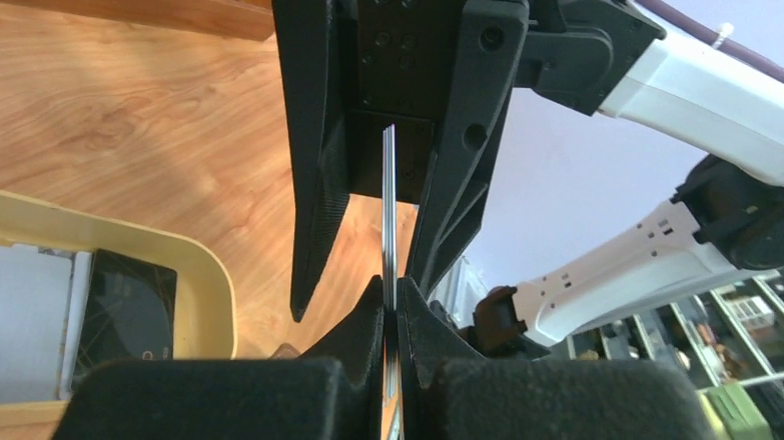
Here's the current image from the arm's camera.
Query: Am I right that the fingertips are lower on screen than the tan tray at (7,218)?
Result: yes
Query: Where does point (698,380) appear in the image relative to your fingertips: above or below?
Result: below
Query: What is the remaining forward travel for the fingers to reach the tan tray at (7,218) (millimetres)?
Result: 60
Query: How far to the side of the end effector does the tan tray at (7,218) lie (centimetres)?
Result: 20.2 to the left
